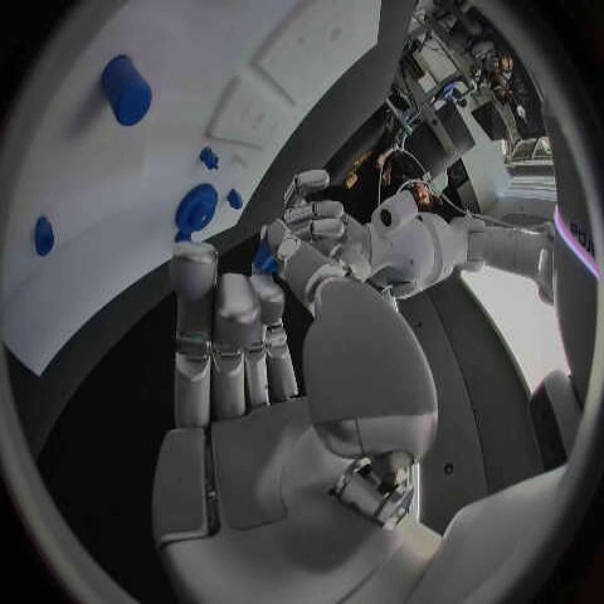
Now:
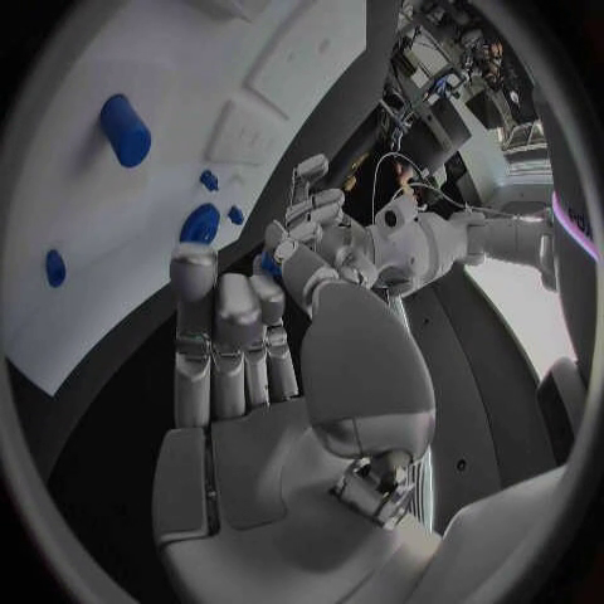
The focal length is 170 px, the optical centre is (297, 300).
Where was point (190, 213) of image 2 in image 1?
[188, 191]
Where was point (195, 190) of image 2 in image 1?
[194, 167]
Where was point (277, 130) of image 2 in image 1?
[282, 114]
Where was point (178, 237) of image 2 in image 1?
[174, 214]
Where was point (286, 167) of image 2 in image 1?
[288, 156]
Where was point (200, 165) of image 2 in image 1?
[201, 141]
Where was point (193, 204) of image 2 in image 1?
[191, 182]
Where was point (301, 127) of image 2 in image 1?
[306, 116]
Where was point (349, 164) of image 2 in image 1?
[351, 161]
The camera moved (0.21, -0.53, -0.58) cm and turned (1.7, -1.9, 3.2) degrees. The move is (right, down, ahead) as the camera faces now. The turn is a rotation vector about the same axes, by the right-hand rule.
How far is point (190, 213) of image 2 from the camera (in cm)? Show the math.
In image 1: (188, 191)
Lens distortion: too large to triangulate
Estimated depth ≈ 16.7 cm
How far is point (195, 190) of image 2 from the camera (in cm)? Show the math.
In image 1: (194, 167)
Lens distortion: too large to triangulate
Estimated depth ≈ 14.9 cm
